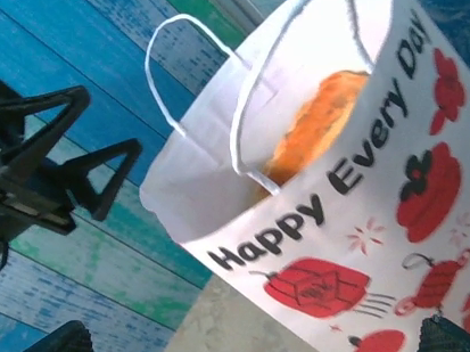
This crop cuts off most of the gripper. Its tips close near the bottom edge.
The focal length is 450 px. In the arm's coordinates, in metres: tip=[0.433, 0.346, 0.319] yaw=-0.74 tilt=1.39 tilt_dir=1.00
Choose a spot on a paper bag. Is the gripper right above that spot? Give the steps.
Paper bag: at (339, 227)
Where the gripper would land: below the picture
Offset right in the picture: about -0.019 m
Offset up in the picture: about 0.106 m
Picture right, in the arm's axes = (cos(yaw), sin(yaw)) = (cos(-0.74), sin(-0.74)) = (0.738, -0.674)
Picture up, in the arm's axes = (-sin(yaw), cos(yaw)) = (0.674, 0.738)
Move = offset right * picture right + offset up * picture up = -0.019 * (0.738, -0.674) + 0.106 * (0.674, 0.738) = (0.057, 0.091) m
Goal = tip + move = (0.433, 0.346) + (0.057, 0.091) = (0.490, 0.437) m
Distance to move = sqrt(0.057^2 + 0.091^2) = 0.107 m
Lined up (within 0.02 m)? 0.107 >= 0.02, so no
